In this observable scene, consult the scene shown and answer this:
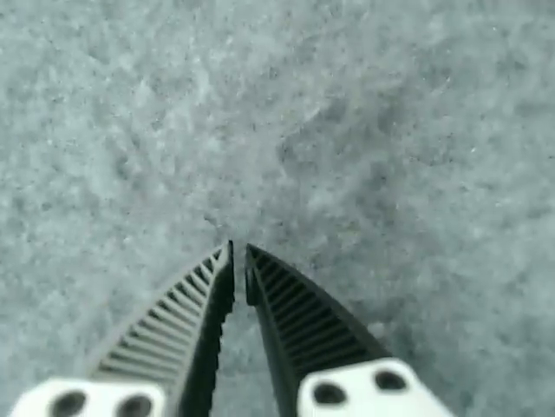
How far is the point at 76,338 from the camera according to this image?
138 millimetres

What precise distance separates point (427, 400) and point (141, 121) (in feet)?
0.441

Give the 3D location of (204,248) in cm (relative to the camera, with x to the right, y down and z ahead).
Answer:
(-2.7, 1.3, 14.3)

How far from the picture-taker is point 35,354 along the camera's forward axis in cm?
13.7

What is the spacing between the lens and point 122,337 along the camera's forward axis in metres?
0.089

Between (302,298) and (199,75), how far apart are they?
102mm

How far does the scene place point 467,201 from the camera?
0.148m

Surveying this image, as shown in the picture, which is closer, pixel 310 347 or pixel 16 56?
pixel 310 347

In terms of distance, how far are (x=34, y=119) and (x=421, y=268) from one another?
0.522 ft

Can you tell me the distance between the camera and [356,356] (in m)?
0.084

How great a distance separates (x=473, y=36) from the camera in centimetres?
16.2

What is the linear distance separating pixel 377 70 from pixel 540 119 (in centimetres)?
6.7

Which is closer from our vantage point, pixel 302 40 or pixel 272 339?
pixel 272 339

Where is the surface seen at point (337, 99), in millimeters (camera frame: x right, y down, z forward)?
(24, -45, 155)

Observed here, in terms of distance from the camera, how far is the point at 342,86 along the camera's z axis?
15.6 centimetres

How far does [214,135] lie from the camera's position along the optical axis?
0.152 metres

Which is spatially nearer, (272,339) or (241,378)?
(272,339)

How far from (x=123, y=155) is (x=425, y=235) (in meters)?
0.118

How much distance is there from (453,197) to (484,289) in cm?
3.5

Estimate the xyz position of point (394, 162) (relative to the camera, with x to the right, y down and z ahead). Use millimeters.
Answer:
(45, -20, 150)

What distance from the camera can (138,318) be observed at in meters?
0.095
